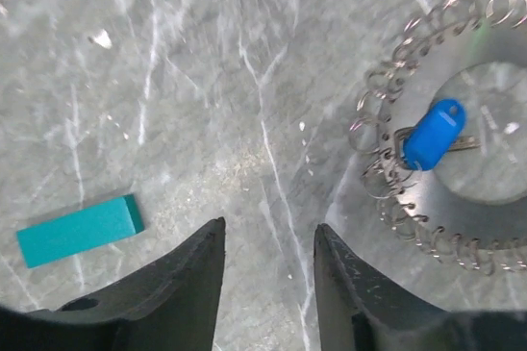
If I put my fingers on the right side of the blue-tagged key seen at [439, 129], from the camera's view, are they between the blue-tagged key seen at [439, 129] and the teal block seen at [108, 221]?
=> no
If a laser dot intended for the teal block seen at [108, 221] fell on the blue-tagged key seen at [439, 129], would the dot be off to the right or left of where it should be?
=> right
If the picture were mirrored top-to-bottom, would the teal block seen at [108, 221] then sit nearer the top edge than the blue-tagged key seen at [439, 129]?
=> yes
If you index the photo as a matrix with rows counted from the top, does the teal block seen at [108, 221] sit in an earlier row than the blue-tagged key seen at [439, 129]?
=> no
